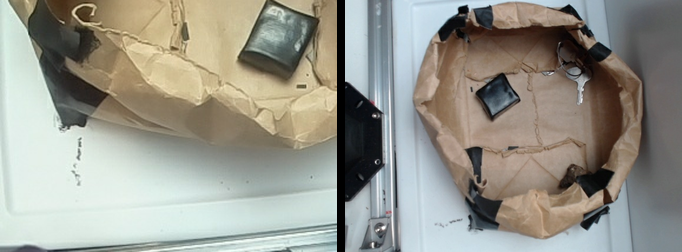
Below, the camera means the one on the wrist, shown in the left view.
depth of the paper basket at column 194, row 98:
18.3 centimeters.
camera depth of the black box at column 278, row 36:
27.8 centimeters.
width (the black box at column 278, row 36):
4.1 centimeters.
